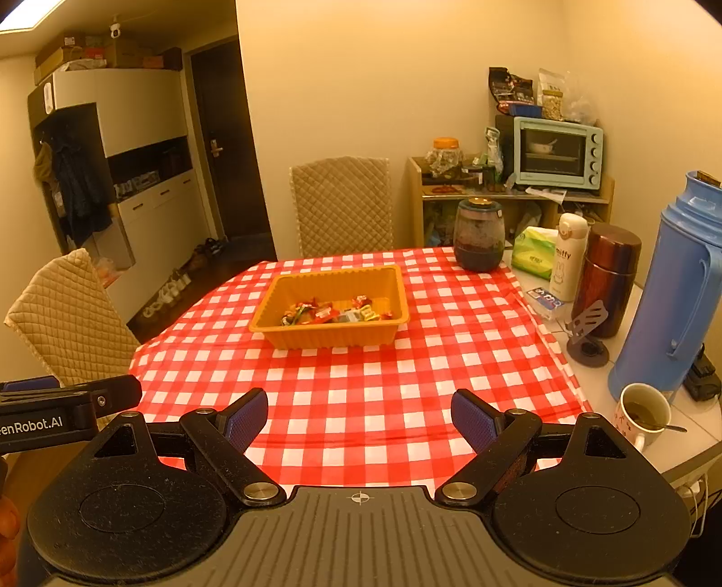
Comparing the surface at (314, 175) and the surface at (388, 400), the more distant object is the surface at (314, 175).
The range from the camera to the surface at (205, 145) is 3.0 meters.
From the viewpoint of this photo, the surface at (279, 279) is 0.7 meters away.
